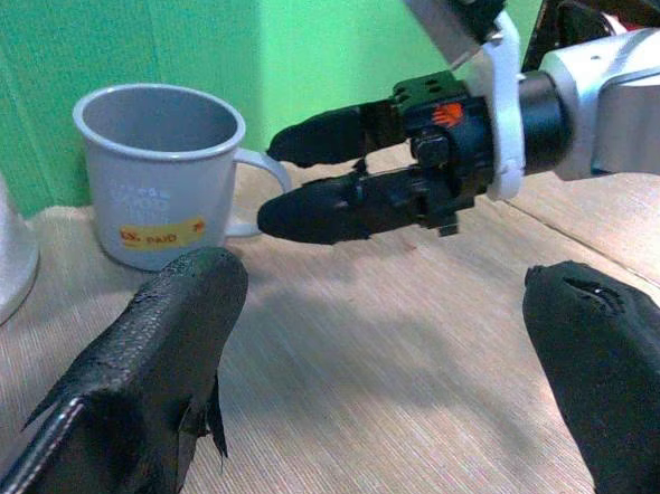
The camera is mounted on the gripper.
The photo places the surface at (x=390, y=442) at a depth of 20.4 cm.
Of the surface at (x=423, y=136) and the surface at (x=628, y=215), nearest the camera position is the surface at (x=423, y=136).
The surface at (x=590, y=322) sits 7.7 cm from the camera.
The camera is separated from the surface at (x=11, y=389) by 21.2 cm.
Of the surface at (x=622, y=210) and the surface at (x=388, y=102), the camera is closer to the surface at (x=388, y=102).
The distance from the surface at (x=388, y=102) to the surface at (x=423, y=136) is 6.1 cm.
